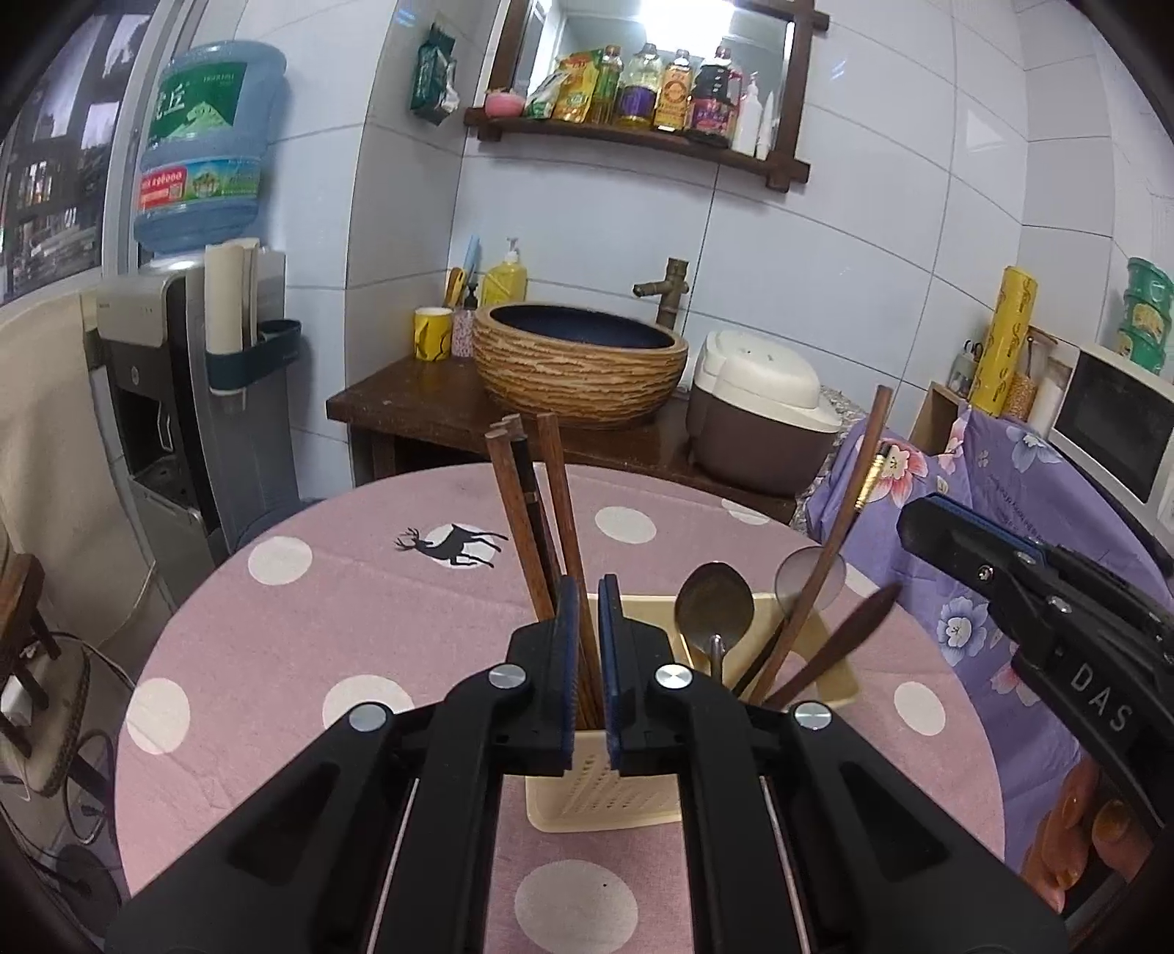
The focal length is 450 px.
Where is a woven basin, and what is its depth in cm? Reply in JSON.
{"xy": [601, 369], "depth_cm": 62.9}
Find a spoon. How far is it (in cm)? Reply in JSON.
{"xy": [715, 601], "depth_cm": 18.7}
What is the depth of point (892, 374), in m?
0.937
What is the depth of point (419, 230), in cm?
80.2
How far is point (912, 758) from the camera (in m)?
0.258
